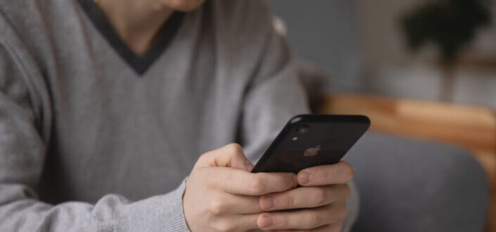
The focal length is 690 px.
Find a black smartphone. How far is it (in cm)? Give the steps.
Pixel: (312, 142)
Opposite edges: (251, 171), (369, 120)
Apparent size = sqrt((369 - 251)**2 + (171 - 120)**2) = 129 px
Real size ~ 11.8 cm
Distance = focal length * real size / apparent size = 690 * 11.8 / 129 = 63.1 cm
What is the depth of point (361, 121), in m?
0.637
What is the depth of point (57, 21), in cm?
83.4
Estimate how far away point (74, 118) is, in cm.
85.5
